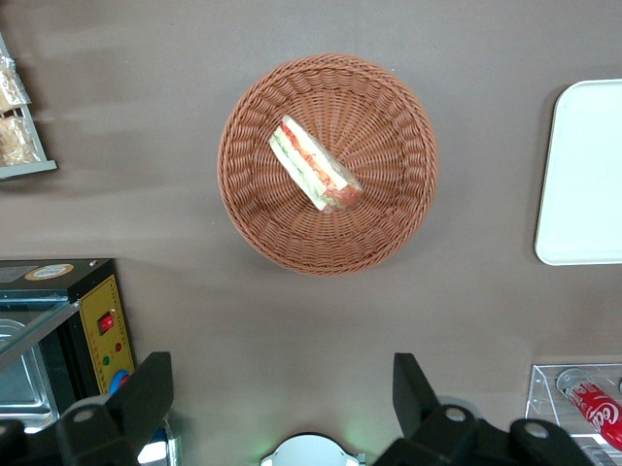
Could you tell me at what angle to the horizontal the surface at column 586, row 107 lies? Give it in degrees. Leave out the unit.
0
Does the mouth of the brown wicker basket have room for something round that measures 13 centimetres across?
Yes
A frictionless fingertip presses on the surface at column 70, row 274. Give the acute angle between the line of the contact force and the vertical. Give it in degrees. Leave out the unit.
90
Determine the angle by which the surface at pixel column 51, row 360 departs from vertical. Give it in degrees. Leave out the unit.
80
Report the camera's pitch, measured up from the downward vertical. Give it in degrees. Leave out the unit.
17
